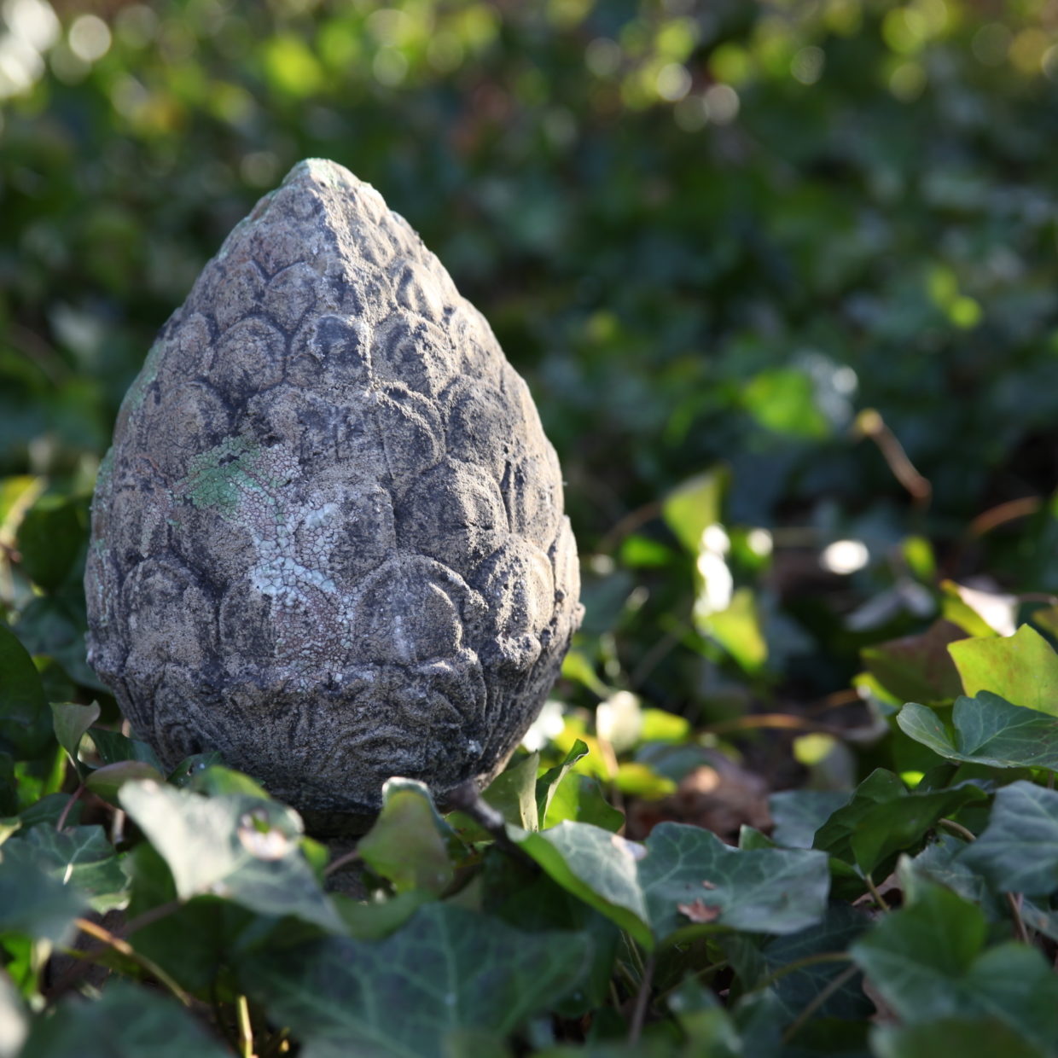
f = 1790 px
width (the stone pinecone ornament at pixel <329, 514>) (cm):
16.5
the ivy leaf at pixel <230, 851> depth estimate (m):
0.545
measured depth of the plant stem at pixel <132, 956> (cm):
55.7
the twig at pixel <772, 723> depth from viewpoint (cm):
85.2
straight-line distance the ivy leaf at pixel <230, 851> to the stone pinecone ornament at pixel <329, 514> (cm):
12.9
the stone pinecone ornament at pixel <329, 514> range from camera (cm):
62.0
